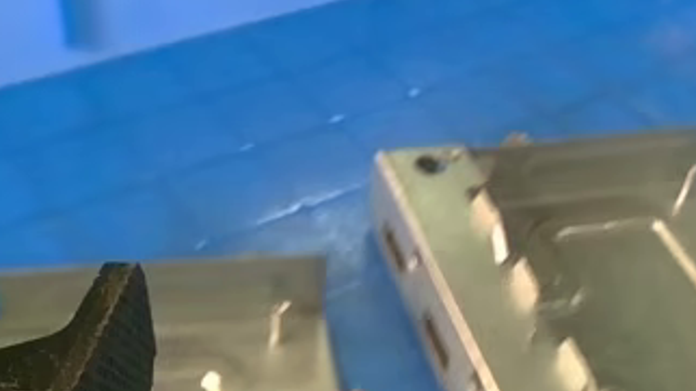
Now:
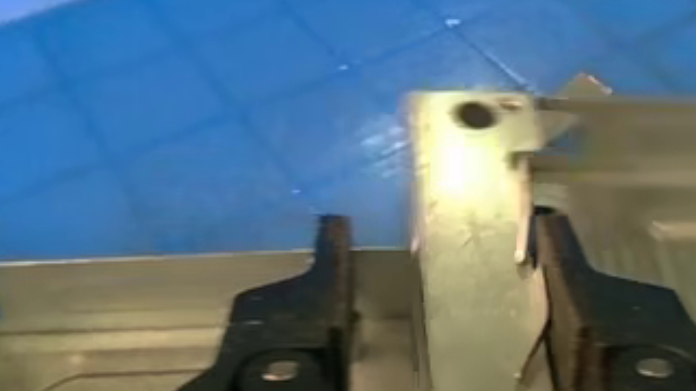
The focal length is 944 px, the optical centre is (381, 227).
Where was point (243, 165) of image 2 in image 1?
[255, 189]
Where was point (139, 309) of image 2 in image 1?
[188, 286]
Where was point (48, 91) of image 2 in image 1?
[93, 128]
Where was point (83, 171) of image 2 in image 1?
[128, 189]
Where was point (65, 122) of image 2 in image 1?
[110, 152]
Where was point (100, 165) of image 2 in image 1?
[141, 185]
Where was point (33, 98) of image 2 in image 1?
[81, 133]
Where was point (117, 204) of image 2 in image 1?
[158, 214]
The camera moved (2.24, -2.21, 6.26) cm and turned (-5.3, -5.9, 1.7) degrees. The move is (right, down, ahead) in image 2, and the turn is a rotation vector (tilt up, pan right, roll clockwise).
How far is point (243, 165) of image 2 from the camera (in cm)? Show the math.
Match in image 1: (255, 189)
Lens distortion: small
With the camera's turn undone = (255, 189) rotated by (5.3, 5.9, -1.7) degrees = (350, 104)
Disparity in x = 350 − 243 = 107 px
Pixels from centre = 350 − 381 = -31 px
Depth = (focal length × move right − pixels from centre × move ahead) / disparity = (944 × 2.24 − (-31) × 6.26) / 107 = (2114.56 − (-194.06)) / 107 = 2308.62 / 107 = 21.6 cm
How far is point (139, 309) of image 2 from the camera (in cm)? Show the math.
Match in image 1: (188, 286)
Lens distortion: small
With the camera's turn undone = (188, 286) rotated by (5.3, 5.9, -1.7) degrees = (288, 202)
Disparity in x = 288 − 139 = 149 px
Pixels from centre = 288 − 381 = -93 px
Depth = (focal length × move right − pixels from centre × move ahead) / disparity = (944 × 2.24 − (-93) × 6.26) / 149 = (2114.56 − (-582.18)) / 149 = 2696.74 / 149 = 18.1 cm
